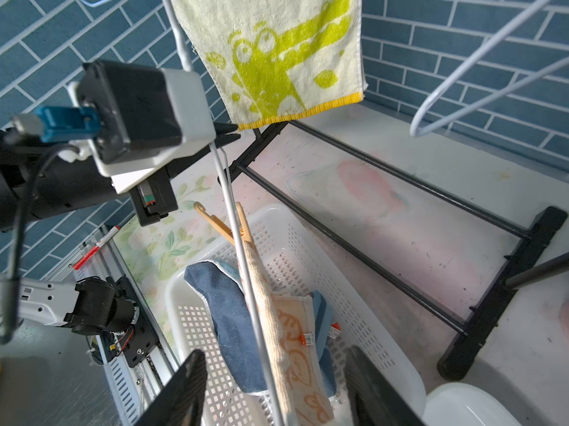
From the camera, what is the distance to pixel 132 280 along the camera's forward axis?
556 mm

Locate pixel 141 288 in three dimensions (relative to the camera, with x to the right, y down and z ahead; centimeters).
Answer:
(-34.3, 16.9, 54.5)

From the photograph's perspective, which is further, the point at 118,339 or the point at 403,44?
the point at 403,44

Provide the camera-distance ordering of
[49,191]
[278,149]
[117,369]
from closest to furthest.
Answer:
[49,191]
[117,369]
[278,149]

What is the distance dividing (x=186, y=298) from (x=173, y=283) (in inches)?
1.50

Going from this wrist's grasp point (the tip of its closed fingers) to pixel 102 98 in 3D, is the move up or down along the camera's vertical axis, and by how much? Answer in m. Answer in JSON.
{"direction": "up", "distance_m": 0.093}

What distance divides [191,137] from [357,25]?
0.35 meters

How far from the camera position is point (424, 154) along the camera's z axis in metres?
0.55

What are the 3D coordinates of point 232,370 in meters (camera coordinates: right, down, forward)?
(-0.091, 0.254, 0.399)

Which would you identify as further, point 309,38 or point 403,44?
point 403,44

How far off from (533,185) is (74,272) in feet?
3.44

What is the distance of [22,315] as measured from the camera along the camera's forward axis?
13.13 inches

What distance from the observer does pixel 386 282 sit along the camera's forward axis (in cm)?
43.7

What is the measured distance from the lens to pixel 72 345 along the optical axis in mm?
514

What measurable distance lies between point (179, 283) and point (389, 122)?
585 mm

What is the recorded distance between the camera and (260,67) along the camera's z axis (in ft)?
1.22

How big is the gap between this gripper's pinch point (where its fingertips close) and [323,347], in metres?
0.32

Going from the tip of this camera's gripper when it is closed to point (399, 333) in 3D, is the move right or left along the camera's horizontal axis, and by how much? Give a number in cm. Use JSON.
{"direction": "right", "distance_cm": 19.1}

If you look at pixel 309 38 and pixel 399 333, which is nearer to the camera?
pixel 309 38

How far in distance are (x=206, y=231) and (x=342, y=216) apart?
32.5 centimetres

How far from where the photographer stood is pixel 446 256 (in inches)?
17.21

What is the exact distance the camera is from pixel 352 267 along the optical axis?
463 millimetres

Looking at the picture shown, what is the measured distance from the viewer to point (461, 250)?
0.44 m

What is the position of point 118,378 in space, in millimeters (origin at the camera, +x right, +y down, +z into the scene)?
(-341, 316, 457)

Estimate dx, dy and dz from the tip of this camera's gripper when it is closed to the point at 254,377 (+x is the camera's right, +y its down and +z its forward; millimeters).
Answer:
(-45, 205, 300)

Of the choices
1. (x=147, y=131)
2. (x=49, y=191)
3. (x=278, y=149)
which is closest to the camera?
(x=147, y=131)

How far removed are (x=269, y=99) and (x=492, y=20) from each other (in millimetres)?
371
